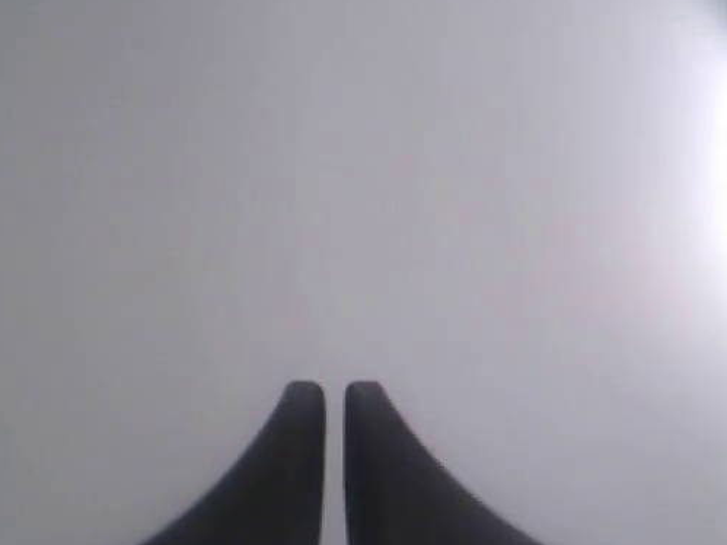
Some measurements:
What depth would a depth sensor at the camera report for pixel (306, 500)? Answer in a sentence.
It's 8 cm away.

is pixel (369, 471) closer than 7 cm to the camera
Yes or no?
no

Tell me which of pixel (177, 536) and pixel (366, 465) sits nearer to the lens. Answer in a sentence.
Pixel (177, 536) sits closer.

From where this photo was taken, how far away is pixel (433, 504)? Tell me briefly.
Looks like 8 cm.

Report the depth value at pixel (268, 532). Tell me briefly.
Around 7 cm.

